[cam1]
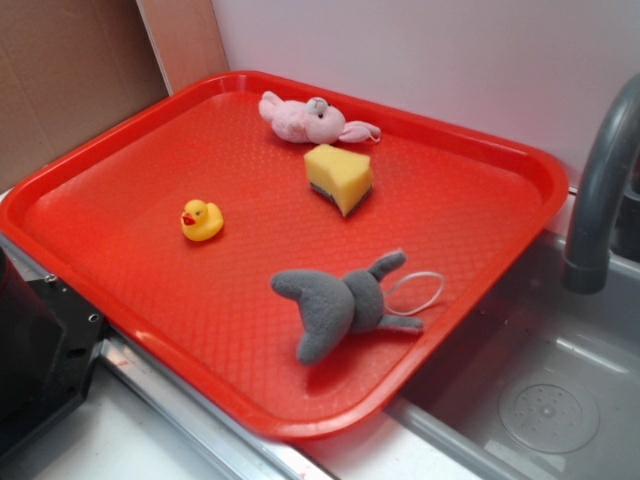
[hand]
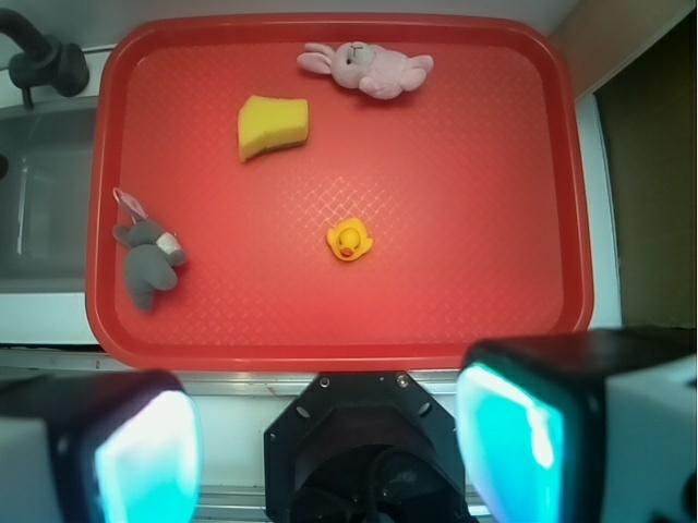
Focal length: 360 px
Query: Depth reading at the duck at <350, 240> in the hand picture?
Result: 30.8 cm
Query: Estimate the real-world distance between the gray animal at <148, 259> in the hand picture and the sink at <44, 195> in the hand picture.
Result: 15.6 cm
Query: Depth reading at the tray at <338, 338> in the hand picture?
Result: 31.1 cm
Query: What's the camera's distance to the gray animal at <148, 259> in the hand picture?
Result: 28.5 cm
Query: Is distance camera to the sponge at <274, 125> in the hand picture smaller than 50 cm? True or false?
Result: True
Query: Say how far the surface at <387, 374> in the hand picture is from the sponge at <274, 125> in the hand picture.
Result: 23.0 cm
